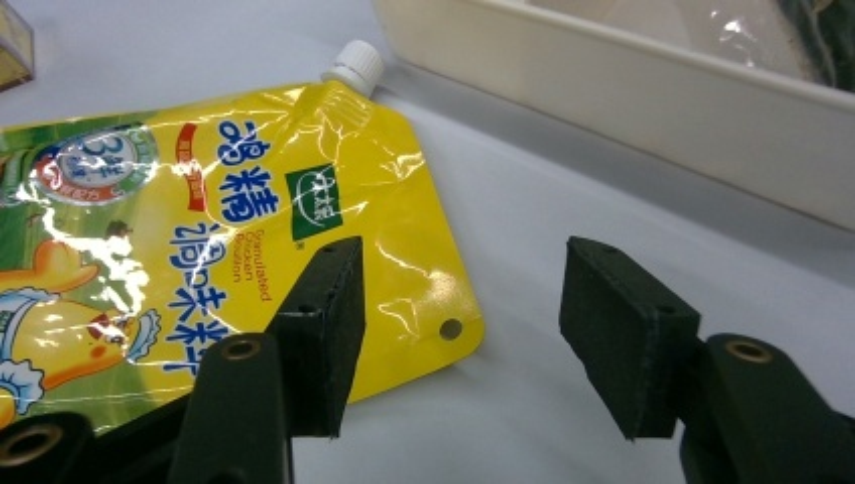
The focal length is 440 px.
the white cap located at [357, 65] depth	180 millimeters
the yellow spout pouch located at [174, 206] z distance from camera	167 millimeters
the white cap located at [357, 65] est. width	19 millimeters
